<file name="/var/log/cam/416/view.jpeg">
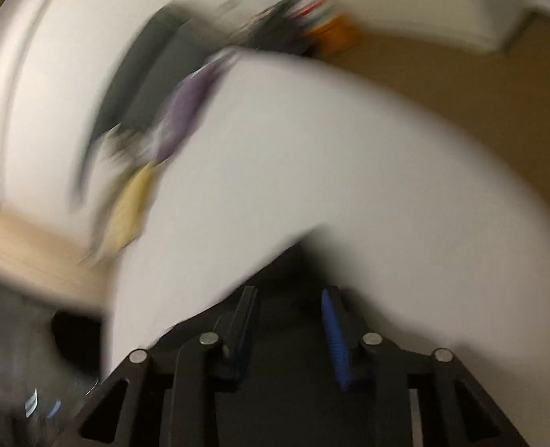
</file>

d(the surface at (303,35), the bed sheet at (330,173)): 149.5 centimeters
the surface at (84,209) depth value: 122.4 centimeters
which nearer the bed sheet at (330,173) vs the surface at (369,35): The bed sheet at (330,173)
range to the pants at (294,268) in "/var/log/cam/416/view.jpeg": 15.6 centimeters
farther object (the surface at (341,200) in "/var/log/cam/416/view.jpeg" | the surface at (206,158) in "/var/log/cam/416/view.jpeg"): The surface at (206,158) in "/var/log/cam/416/view.jpeg"
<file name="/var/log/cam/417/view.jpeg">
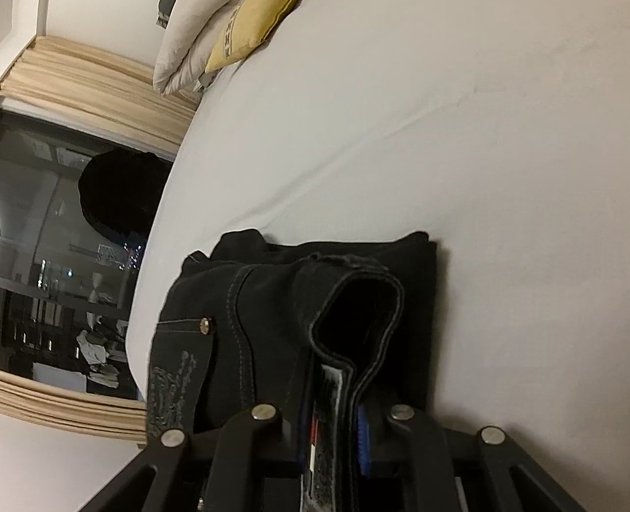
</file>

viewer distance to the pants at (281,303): 15.1 centimeters
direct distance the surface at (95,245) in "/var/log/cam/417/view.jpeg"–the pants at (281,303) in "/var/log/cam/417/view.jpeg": 268.8 centimeters
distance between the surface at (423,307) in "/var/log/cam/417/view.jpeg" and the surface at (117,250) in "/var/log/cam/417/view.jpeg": 273.4 centimeters
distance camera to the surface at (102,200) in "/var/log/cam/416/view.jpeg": 118.7 centimeters
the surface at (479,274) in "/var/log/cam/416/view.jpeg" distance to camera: 7.5 centimeters
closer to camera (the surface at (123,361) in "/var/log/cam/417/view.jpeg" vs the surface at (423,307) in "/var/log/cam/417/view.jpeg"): The surface at (423,307) in "/var/log/cam/417/view.jpeg"
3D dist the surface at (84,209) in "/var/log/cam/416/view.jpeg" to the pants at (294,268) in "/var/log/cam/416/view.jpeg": 165.1 centimeters
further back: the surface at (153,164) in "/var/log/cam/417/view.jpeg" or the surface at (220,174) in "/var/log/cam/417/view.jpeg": The surface at (153,164) in "/var/log/cam/417/view.jpeg"
